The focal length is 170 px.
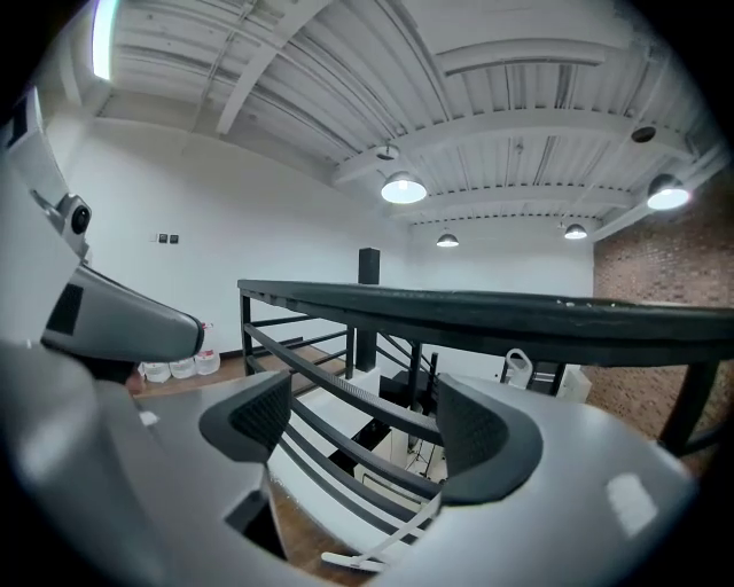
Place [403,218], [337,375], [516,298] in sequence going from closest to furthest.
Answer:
[516,298]
[337,375]
[403,218]

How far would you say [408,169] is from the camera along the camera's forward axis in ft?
8.761

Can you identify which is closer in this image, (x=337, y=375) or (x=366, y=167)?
(x=337, y=375)

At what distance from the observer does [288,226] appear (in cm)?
224.2

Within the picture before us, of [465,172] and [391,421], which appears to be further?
[465,172]

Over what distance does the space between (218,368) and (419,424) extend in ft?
7.139

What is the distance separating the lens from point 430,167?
2.600 meters

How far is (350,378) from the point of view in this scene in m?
1.491

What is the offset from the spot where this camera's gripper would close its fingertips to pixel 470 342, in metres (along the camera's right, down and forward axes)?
(0.139, 0.013, 0.086)

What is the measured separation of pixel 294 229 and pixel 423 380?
455.0 centimetres

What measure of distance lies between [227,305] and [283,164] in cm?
203.3

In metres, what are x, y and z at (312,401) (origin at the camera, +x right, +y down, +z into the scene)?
(-0.384, 0.831, 1.119)

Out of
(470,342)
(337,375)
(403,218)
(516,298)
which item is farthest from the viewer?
(403,218)

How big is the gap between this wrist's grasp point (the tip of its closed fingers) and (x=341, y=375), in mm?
1586

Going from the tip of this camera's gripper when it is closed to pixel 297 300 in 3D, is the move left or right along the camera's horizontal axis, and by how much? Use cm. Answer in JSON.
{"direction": "left", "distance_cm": 16.5}

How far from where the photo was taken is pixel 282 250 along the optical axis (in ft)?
7.297

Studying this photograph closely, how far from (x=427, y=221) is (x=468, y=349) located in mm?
5973

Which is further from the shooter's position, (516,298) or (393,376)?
(393,376)

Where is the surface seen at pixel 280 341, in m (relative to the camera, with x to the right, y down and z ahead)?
(-1.227, 0.758, 2.328)

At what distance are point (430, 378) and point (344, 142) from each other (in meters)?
5.207

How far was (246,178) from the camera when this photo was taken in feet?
5.496

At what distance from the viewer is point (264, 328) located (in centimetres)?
212.3

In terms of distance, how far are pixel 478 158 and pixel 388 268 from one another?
10.105 feet

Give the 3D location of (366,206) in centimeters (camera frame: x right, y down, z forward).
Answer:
(3.6, -176.8, 352.3)

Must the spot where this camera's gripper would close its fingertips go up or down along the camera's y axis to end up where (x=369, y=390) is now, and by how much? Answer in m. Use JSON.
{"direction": "down", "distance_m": 0.963}

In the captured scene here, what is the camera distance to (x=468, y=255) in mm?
4679

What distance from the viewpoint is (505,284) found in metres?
4.090
